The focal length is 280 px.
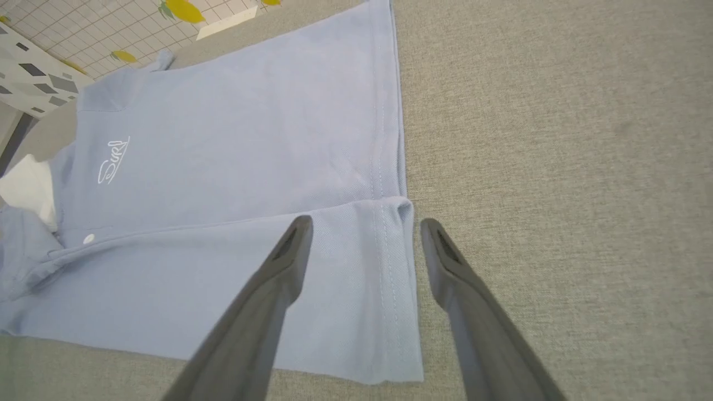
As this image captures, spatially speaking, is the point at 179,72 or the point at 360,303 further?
the point at 179,72

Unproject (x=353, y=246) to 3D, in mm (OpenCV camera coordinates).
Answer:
(-2, 31, 176)

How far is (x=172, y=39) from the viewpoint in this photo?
88.2cm

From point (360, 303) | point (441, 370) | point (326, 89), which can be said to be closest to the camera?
point (441, 370)

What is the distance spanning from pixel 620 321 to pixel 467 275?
0.115 meters

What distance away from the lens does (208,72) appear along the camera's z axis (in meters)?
0.311

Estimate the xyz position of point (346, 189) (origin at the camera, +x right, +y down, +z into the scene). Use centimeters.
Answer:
(-0.7, -0.6, 18.9)

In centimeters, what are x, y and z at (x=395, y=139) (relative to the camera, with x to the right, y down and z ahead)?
(2.7, -4.0, 18.6)

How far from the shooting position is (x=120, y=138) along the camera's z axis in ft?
1.036

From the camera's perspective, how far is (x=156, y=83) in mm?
343

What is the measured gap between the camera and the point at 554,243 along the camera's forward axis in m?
0.145

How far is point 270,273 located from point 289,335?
0.117 metres

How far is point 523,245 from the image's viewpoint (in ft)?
0.487

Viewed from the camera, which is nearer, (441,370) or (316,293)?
(441,370)

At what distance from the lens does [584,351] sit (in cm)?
12.8

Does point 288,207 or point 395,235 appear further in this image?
point 288,207

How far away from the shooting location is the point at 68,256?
257 mm

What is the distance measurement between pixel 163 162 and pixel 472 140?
0.923ft

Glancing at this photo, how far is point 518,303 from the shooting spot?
0.141 m

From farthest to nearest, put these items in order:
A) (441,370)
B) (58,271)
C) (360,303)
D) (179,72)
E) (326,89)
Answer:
(179,72), (58,271), (326,89), (360,303), (441,370)

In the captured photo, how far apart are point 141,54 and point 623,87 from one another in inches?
50.19

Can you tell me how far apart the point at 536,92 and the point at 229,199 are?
0.771ft

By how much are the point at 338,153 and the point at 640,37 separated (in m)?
0.217
